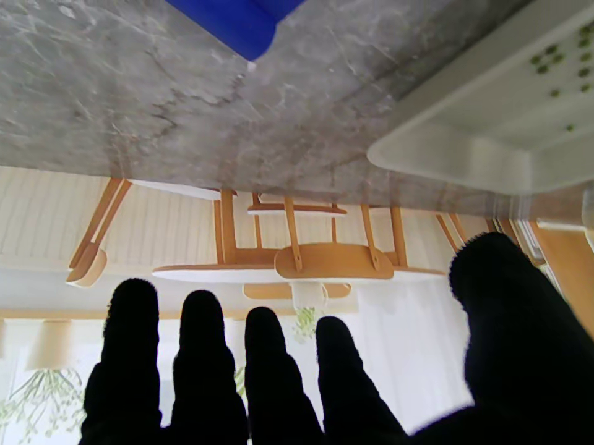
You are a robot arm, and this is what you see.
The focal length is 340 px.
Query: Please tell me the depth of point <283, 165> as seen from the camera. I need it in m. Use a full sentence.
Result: The distance from the camera to point <283, 165> is 0.391 m.
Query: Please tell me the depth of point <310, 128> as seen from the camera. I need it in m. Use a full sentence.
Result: The distance from the camera to point <310, 128> is 0.311 m.
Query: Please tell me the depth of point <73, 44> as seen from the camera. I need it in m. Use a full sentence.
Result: The distance from the camera to point <73, 44> is 0.209 m.
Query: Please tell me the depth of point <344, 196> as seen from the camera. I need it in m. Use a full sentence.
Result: The distance from the camera to point <344, 196> is 0.500 m.
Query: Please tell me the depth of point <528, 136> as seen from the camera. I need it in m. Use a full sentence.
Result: The distance from the camera to point <528, 136> is 0.312 m.
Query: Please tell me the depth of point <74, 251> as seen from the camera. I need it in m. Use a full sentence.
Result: The distance from the camera to point <74, 251> is 0.376 m.
